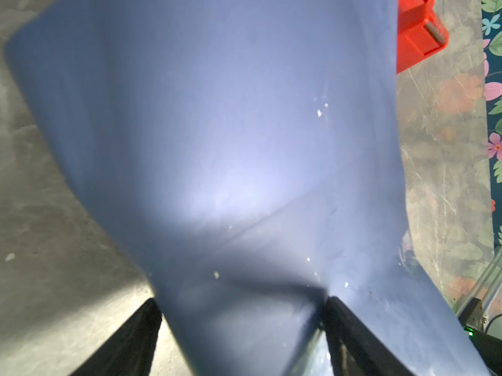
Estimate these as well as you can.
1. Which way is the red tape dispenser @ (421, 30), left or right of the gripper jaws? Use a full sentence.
For alignment with the red tape dispenser @ (421, 30), the direction of travel is right.
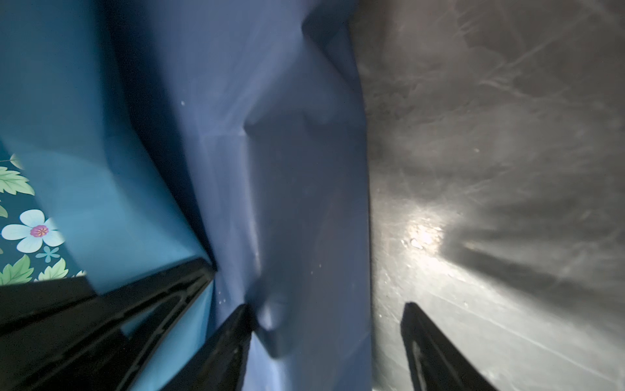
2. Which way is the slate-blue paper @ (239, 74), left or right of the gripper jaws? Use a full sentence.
For alignment with the slate-blue paper @ (239, 74), the direction of travel is left.
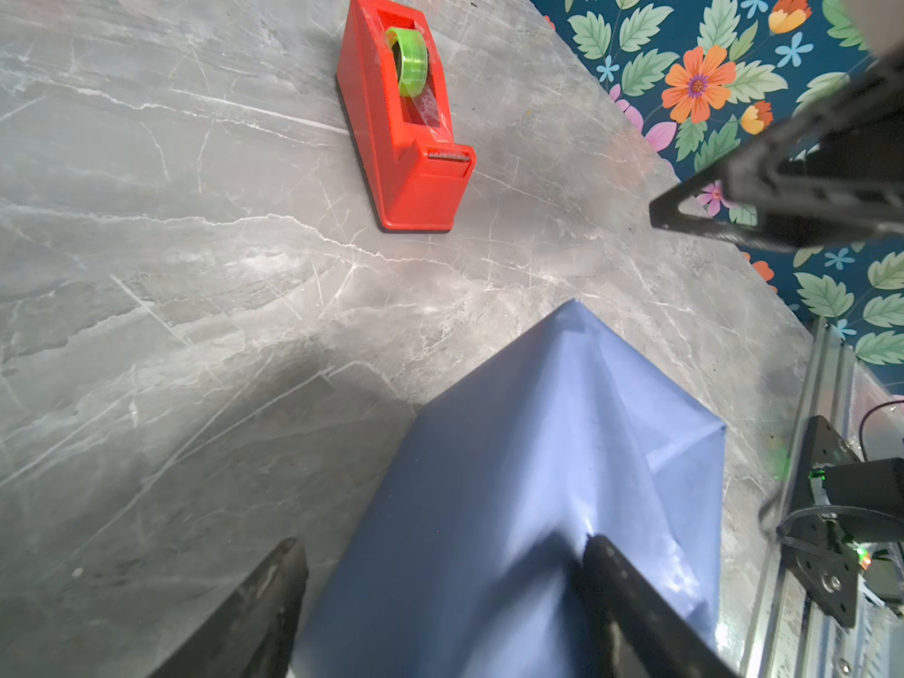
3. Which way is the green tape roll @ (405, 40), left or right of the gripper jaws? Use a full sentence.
For alignment with the green tape roll @ (405, 40), the direction of travel is left.
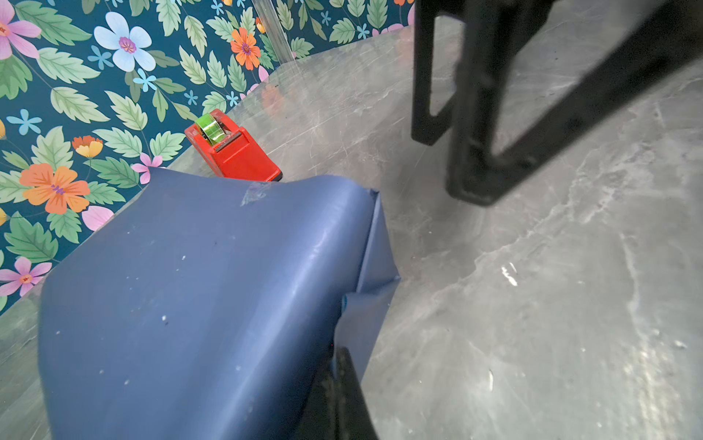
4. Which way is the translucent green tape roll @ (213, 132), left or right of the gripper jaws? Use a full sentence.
For alignment with the translucent green tape roll @ (213, 132), the direction of travel is left.
